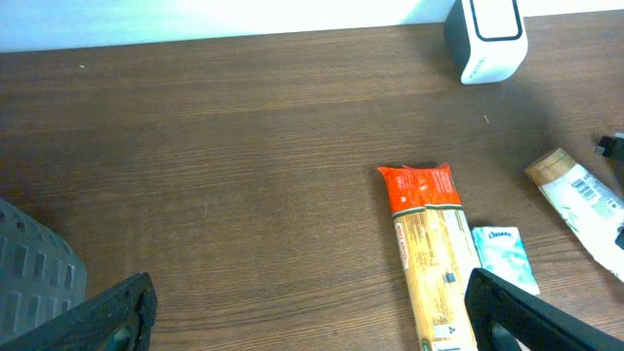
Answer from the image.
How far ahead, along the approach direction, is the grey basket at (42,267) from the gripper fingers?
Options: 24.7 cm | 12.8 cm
12.8 cm
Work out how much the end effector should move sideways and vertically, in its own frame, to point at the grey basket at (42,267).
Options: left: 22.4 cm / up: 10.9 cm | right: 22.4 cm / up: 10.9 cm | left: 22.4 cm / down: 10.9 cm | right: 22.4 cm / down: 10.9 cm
left: 22.4 cm / down: 10.9 cm
